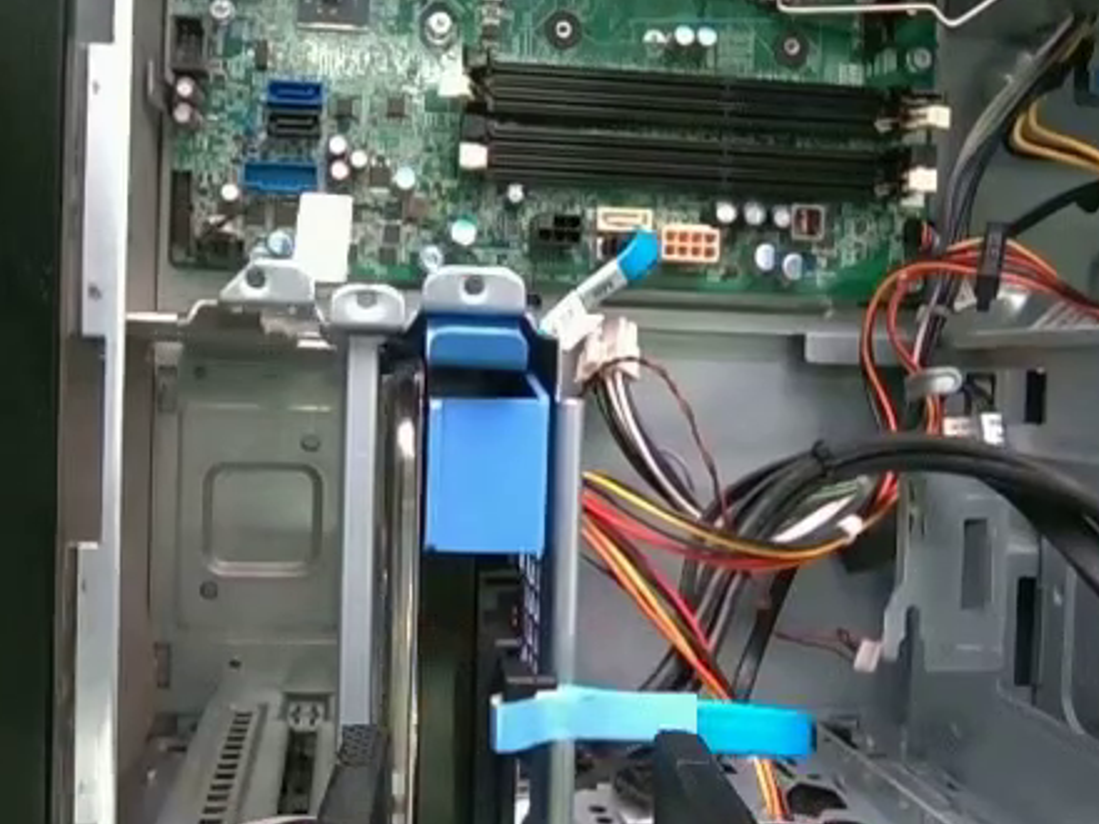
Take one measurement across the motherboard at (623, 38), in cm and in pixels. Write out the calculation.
Physical size ≈ 24.6 cm
Opposite edges: (168, 38), (935, 38)
Size in pixels = 935 − 168 = 767 px
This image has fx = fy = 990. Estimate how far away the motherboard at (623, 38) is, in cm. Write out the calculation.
Depth = focal length × physical size / size in pixels = 990 × 24.6 / 767 = 31.8 cm
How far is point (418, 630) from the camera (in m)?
0.174
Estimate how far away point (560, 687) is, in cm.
17.0
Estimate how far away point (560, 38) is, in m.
0.312
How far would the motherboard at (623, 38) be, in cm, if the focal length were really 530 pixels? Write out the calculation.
Depth = focal length × physical size / size in pixels = 530 × 24.6 / 767 = 17.0 cm
